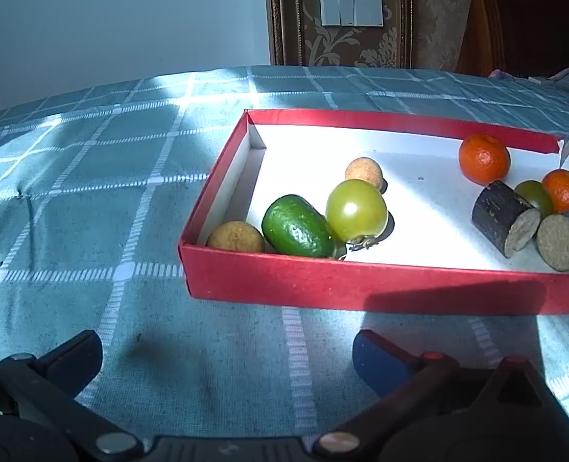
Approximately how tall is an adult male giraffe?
An adult male giraffe typically stands about five to five and a half metres tall.
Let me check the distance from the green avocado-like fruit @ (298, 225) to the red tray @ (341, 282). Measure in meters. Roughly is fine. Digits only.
0.04
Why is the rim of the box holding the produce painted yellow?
The rim is red, not yellow.
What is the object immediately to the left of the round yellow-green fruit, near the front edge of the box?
A dark green, oval fruit
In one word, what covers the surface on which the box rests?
Tablecloth
